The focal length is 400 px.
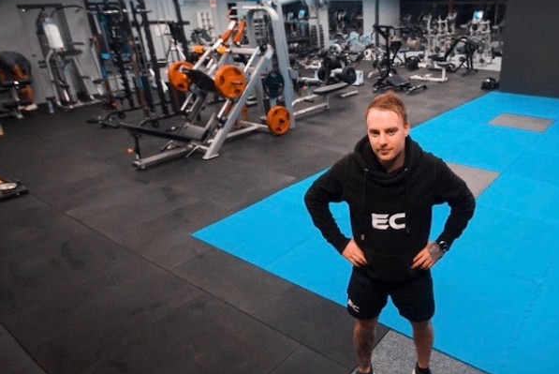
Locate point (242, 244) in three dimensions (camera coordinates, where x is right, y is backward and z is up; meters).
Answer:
(-0.31, -3.53, -0.50)

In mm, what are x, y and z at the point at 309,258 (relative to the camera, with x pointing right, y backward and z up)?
(250, -3257, -580)

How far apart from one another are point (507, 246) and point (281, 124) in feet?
13.5

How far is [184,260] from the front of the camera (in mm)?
3368

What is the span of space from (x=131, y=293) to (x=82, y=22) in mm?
9514

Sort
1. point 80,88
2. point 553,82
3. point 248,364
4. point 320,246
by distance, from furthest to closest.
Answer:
1. point 80,88
2. point 553,82
3. point 320,246
4. point 248,364

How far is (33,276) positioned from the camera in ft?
10.9

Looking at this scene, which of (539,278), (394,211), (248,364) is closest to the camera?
(394,211)

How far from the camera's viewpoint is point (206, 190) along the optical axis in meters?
4.70

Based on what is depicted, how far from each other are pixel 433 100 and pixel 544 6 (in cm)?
274

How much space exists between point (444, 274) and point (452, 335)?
24.8 inches

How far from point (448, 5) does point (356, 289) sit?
22.6 m

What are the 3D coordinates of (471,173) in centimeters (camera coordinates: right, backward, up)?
(223, -452, 15)

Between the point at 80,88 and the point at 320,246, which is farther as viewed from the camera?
the point at 80,88

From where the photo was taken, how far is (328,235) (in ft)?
5.73

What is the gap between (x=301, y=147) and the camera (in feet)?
19.4

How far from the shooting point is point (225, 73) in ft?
18.5

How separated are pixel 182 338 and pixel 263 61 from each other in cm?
460

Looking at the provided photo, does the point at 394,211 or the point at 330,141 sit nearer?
the point at 394,211

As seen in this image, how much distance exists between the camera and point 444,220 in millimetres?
3632

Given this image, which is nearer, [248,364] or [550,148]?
[248,364]

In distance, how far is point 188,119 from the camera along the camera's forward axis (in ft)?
20.5

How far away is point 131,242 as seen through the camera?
12.2 ft
